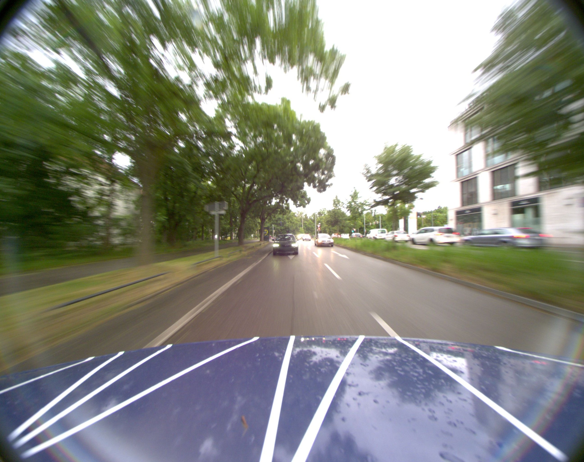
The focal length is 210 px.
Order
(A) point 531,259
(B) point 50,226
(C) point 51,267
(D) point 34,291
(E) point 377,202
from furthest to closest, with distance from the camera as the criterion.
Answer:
(E) point 377,202 → (B) point 50,226 → (C) point 51,267 → (A) point 531,259 → (D) point 34,291

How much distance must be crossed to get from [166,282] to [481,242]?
1708cm

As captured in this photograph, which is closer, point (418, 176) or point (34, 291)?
point (34, 291)

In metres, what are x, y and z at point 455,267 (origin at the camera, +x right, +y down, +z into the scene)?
(5.72, 1.19, 7.22)

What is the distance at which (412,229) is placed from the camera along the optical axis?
4269cm

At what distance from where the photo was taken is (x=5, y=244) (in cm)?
887

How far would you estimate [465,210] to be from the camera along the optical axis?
1036 inches

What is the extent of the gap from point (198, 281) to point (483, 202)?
30.9 meters

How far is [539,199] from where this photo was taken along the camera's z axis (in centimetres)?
1842

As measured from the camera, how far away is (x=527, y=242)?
35.2 feet

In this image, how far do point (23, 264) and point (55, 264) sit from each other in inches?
30.0

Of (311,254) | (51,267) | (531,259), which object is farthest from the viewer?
(311,254)

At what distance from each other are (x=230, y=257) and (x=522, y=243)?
52.1 ft

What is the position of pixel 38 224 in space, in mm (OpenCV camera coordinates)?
(-10491, -362, 8453)

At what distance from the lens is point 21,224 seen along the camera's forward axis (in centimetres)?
877

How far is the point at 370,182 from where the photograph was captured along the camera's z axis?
41.5 feet

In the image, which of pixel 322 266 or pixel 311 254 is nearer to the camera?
pixel 322 266

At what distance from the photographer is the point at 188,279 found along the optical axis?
6542 mm

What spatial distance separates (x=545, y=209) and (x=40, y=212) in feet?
113

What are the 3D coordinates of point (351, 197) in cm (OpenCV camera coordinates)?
(594, -363, 2105)

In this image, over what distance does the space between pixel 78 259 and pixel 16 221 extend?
97.6 inches

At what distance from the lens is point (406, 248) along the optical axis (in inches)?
442

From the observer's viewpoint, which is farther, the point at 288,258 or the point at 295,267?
the point at 288,258
